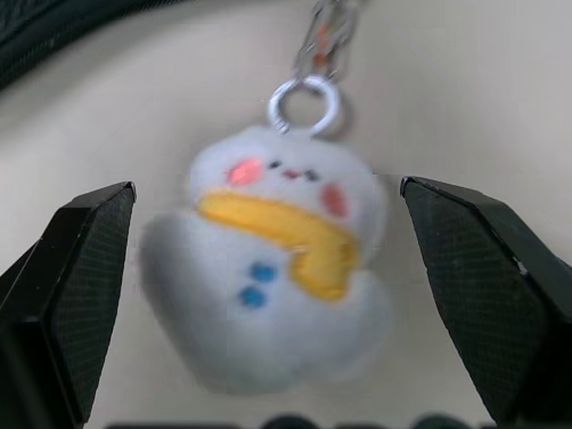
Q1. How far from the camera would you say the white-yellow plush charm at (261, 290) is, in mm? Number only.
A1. 90

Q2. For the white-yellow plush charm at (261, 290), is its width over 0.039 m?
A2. yes

